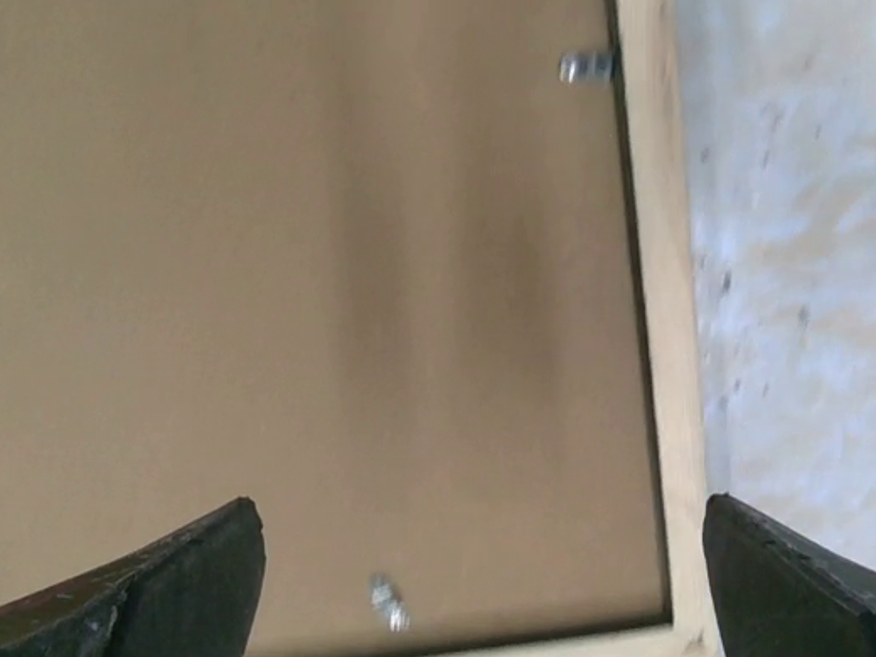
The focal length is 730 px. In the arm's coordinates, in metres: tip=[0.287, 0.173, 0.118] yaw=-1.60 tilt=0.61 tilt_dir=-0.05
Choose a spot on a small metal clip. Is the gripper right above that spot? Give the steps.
Small metal clip: at (588, 66)
Going straight down, the gripper lands at: (485, 390)
Error right in the picture: about 0.031 m
Error up in the picture: about 0.103 m
Picture right, in the arm's axes = (cos(yaw), sin(yaw)) = (cos(-1.60), sin(-1.60)) = (-0.029, -1.000)
Picture up, in the arm's axes = (-sin(yaw), cos(yaw)) = (1.000, -0.029)
Move = error right * picture right + error up * picture up = 0.031 * (-0.029, -1.000) + 0.103 * (1.000, -0.029) = (0.102, -0.034) m
Goal = tip + move = (0.287, 0.173) + (0.102, -0.034) = (0.389, 0.139) m
Length of the move = sqrt(0.102^2 + (-0.034)^2) = 0.108 m
Lined up (within 0.02 m)? 0.108 >= 0.02, so no
